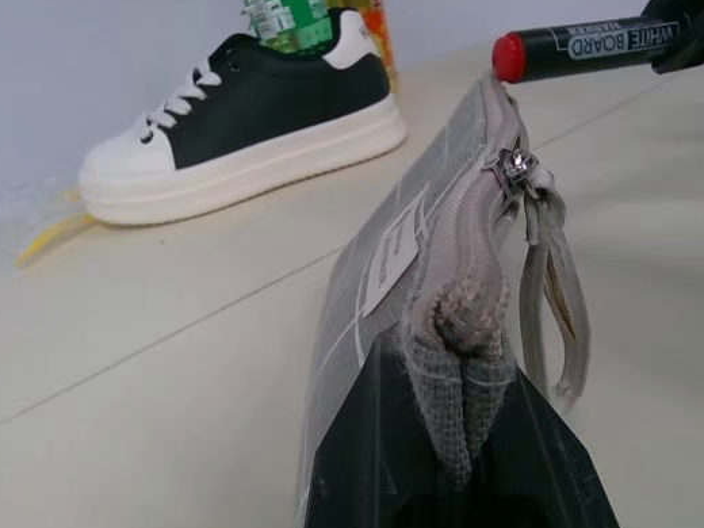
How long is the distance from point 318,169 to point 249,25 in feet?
0.395

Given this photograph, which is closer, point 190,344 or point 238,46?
point 190,344

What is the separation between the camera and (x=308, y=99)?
0.412 meters

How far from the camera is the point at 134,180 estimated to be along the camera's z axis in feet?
1.326

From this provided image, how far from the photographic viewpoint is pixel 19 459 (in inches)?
8.41

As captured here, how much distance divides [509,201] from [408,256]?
0.102 ft

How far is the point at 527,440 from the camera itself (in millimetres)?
60

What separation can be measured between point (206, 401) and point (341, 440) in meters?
0.169

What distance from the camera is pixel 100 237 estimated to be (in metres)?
0.421

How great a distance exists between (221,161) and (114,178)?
0.080 metres

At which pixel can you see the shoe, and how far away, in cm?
(245, 111), 40.5 cm

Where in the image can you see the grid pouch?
[408, 276]

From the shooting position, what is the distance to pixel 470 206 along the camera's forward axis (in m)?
0.092

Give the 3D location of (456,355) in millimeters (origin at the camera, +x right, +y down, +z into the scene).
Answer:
(13, 11, 65)

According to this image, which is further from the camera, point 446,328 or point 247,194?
point 247,194

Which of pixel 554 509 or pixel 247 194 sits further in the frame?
pixel 247 194

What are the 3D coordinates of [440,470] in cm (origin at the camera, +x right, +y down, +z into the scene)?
(1.0, 2.4, 6.1)

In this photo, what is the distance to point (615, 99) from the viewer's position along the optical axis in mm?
440

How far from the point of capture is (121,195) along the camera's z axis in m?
0.408
